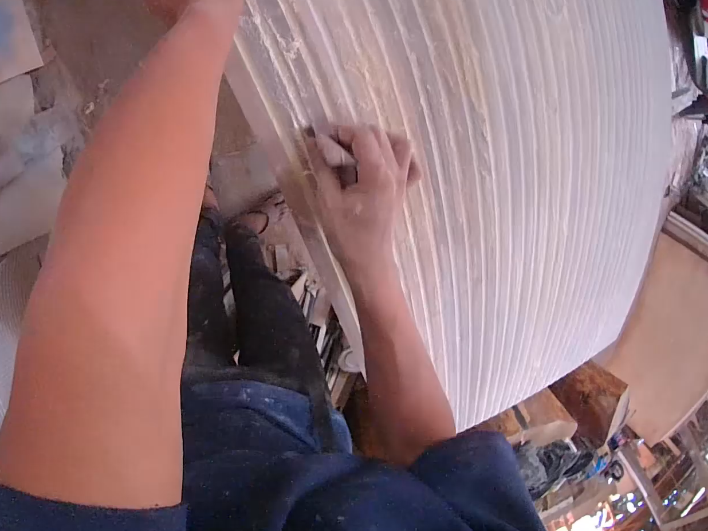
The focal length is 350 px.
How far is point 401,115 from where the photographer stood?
0.320 metres

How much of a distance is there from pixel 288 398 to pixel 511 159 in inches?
17.56

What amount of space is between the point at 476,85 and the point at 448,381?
50.4 centimetres

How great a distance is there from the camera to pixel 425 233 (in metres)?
0.409

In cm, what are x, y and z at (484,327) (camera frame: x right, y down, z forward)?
(21.9, 10.0, 54.9)

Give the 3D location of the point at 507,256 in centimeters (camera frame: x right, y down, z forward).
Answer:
(22.1, -1.2, 46.9)

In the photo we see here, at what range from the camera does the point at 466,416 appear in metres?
0.752

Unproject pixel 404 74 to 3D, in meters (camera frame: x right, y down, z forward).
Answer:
(0.054, -0.178, 0.297)

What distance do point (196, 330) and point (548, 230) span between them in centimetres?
56.4

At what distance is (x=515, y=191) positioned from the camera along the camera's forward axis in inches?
16.12

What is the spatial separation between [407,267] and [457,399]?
0.405m

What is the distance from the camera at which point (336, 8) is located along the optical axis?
0.810ft

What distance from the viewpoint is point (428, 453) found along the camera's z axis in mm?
308

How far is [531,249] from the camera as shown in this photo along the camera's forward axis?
1.559ft

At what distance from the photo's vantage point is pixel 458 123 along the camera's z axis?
0.340m

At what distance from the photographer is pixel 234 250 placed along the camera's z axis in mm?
975

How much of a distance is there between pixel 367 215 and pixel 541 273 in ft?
1.229
